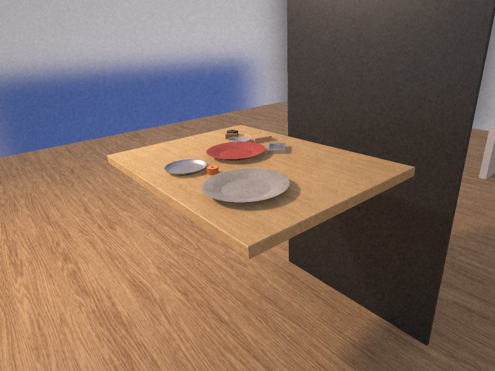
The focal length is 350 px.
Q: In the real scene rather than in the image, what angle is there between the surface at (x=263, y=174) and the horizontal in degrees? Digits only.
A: 17
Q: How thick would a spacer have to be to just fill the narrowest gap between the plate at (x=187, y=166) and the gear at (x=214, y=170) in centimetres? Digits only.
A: 1.2
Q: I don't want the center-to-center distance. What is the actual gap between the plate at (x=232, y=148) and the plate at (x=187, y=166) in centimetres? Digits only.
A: 3.4
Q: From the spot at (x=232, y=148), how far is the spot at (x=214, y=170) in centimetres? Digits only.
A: 24.9
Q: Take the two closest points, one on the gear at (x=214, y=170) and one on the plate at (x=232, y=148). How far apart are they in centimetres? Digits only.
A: 6.4
